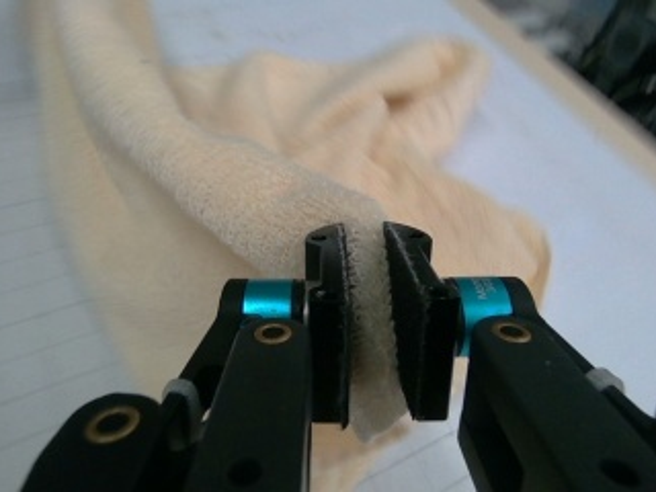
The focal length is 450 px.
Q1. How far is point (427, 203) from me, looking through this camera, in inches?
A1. 11 inches

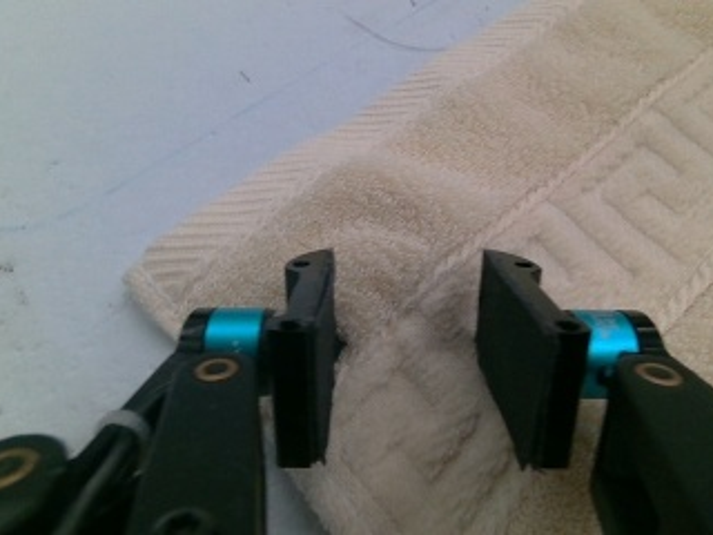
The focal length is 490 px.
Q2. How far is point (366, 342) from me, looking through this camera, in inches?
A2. 4 inches

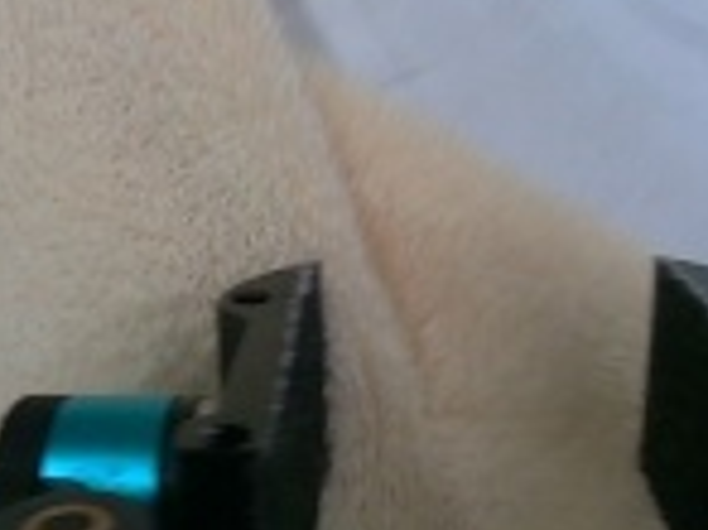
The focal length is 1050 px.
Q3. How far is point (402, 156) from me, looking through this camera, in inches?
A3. 5 inches

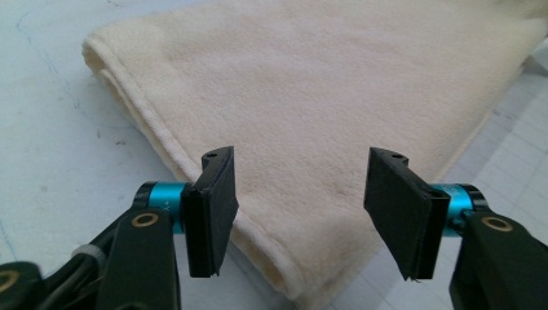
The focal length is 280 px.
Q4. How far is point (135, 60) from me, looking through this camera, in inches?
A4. 6 inches

